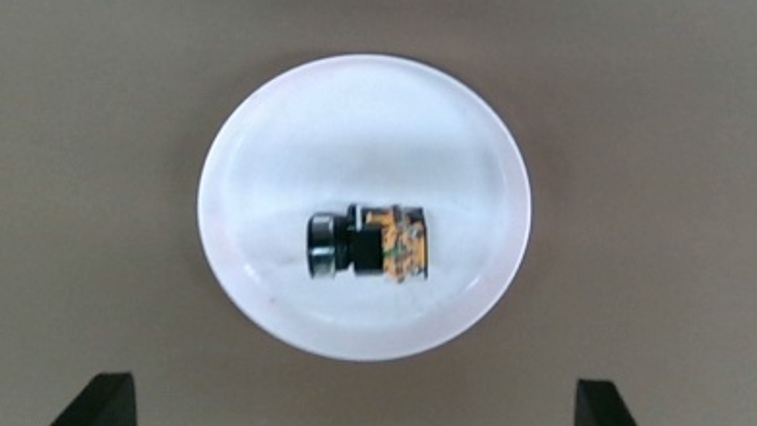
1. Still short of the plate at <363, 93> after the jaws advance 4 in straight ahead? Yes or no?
Yes
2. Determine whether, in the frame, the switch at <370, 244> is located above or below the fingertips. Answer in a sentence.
The switch at <370, 244> appears above the fingertips in the frame.
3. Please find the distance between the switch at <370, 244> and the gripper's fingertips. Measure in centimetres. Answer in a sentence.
Measured at the fingertips, my distance to the switch at <370, 244> is 25 cm.
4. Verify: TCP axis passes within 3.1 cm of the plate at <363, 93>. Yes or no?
No
